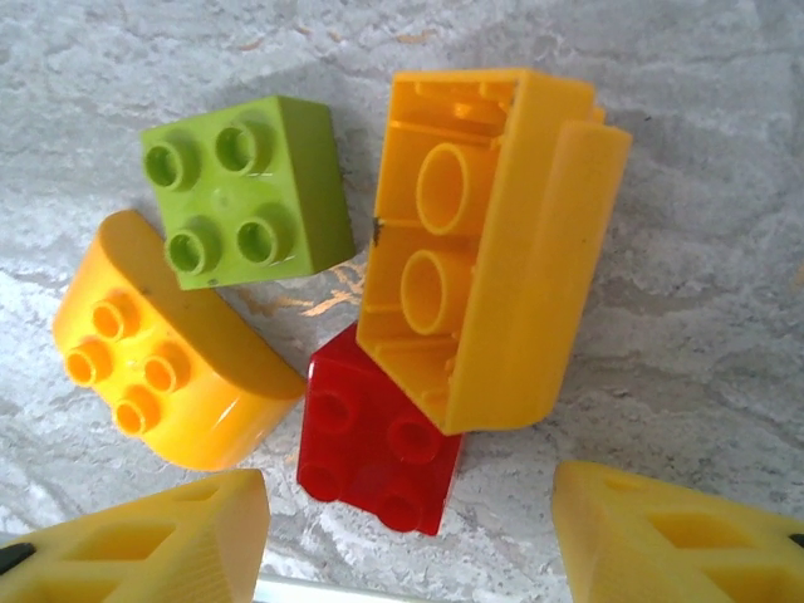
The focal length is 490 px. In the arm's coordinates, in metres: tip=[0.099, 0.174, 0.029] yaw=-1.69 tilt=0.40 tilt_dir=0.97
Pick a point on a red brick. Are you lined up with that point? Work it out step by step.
Red brick: at (377, 446)
Going straight down, the gripper lands at: (409, 487)
Gap right in the picture ≈ -0.006 m
Gap up in the picture ≈ 0.008 m
Picture right, in the arm's axes = (cos(yaw), sin(yaw)) = (cos(-1.69), sin(-1.69)) = (-0.119, -0.993)
Picture up, in the arm's axes = (-sin(yaw), cos(yaw)) = (0.993, -0.119)
Move = gap right × picture right + gap up × picture up = -0.006 × (-0.119, -0.993) + 0.008 × (0.993, -0.119) = (0.009, 0.005) m
Goal = tip + move = (0.099, 0.174) + (0.009, 0.005) = (0.108, 0.179) m
Distance to move = √(0.009² + 0.005²) = 0.010 m
Lined up (within 0.02 m)? 0.010 < 0.02, so yes
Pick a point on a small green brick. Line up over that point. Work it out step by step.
Small green brick: at (251, 189)
Going straight down, the gripper lands at: (409, 487)
Gap right in the picture ≈ -0.029 m
Gap up in the picture ≈ 0.056 m
Picture right, in the arm's axes = (cos(yaw), sin(yaw)) = (cos(-1.69), sin(-1.69)) = (-0.119, -0.993)
Picture up, in the arm's axes = (-sin(yaw), cos(yaw)) = (0.993, -0.119)
Move = gap right × picture right + gap up × picture up = -0.029 × (-0.119, -0.993) + 0.056 × (0.993, -0.119) = (0.059, 0.022) m
Goal = tip + move = (0.099, 0.174) + (0.059, 0.022) = (0.158, 0.196) m
Distance to move = √(0.059² + 0.022²) = 0.063 m
Lined up already (within 0.02 m)? 0.063 ≥ 0.02, so no
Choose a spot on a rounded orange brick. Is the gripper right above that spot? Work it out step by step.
Rounded orange brick: at (163, 364)
Going straight down, the gripper lands at: (409, 487)
Gap right in the picture ≈ -0.052 m
Gap up in the picture ≈ 0.021 m
Picture right, in the arm's axes = (cos(yaw), sin(yaw)) = (cos(-1.69), sin(-1.69)) = (-0.119, -0.993)
Picture up, in the arm's axes = (-sin(yaw), cos(yaw)) = (0.993, -0.119)
Move = gap right × picture right + gap up × picture up = -0.052 × (-0.119, -0.993) + 0.021 × (0.993, -0.119) = (0.027, 0.049) m
Goal = tip + move = (0.099, 0.174) + (0.027, 0.049) = (0.126, 0.223) m
Distance to move = √(0.027² + 0.049²) = 0.056 m
Lined up (within 0.02 m)? 0.056 ≥ 0.02, so no
